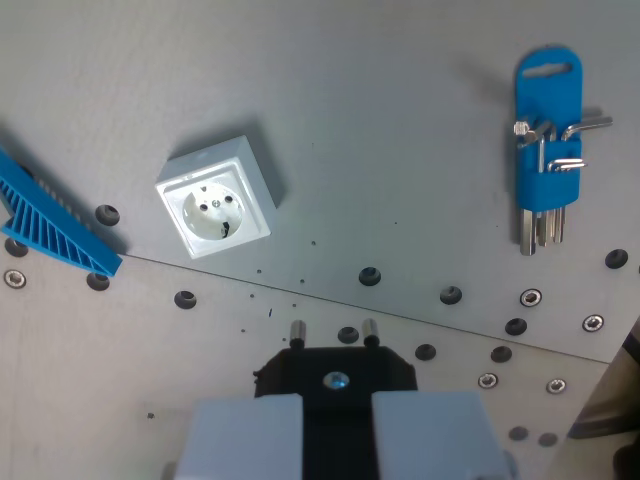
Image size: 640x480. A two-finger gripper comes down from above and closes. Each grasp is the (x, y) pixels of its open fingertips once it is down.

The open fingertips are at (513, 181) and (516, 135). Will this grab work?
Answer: No

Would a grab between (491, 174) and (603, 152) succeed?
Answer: Yes

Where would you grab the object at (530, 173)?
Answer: [[498, 185], [595, 160]]

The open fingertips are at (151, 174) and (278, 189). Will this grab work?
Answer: Yes

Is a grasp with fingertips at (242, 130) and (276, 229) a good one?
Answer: Yes

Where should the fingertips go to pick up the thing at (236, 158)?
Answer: [[163, 215], [276, 170]]

